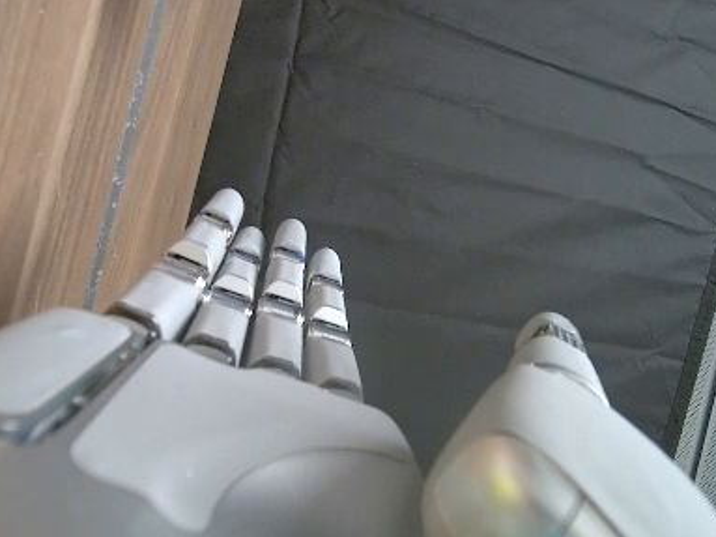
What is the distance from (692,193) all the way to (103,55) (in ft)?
2.785

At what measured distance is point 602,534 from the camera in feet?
0.161

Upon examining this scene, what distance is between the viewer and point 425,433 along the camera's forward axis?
644 millimetres

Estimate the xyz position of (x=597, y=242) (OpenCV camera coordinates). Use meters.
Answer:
(0.376, -0.038, 0.688)

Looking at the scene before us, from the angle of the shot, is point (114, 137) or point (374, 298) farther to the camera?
point (374, 298)

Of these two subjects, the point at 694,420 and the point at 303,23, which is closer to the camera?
the point at 303,23

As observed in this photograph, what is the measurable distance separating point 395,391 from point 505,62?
18.82 inches

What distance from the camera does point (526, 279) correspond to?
0.663 metres

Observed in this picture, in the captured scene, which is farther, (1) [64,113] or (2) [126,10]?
(2) [126,10]

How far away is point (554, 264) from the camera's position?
2.208 ft

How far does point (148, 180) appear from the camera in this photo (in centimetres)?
34.2

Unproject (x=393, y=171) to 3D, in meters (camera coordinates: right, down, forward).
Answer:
(0.049, -0.128, 0.602)

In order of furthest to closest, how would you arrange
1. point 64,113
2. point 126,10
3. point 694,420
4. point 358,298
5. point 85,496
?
point 694,420
point 358,298
point 126,10
point 64,113
point 85,496

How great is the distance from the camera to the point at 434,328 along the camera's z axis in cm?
63.4

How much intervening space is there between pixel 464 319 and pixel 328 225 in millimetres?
247

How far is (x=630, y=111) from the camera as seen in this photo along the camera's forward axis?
27.01 inches

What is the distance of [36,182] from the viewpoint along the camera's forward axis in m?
0.184

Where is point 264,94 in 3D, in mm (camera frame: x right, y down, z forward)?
(-127, -215, 554)

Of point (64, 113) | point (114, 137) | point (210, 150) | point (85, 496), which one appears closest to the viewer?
point (85, 496)

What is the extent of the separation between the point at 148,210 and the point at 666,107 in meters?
0.778

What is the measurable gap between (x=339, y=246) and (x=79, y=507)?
21.53 inches

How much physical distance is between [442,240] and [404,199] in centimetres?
8.1

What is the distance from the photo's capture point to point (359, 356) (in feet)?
1.997
